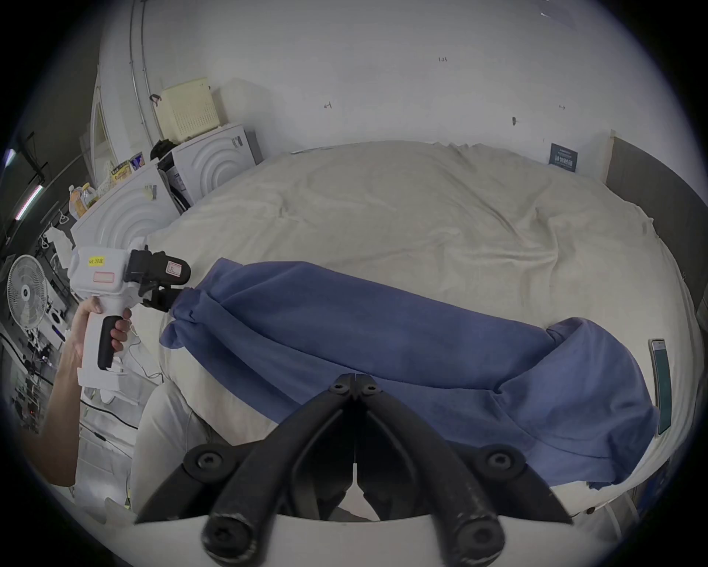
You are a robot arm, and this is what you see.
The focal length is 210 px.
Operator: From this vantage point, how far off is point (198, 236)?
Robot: about 0.461 meters
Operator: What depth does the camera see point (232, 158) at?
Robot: about 1.028 meters
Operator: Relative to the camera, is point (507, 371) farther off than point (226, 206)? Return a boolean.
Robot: false
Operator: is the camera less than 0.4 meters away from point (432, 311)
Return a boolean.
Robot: true
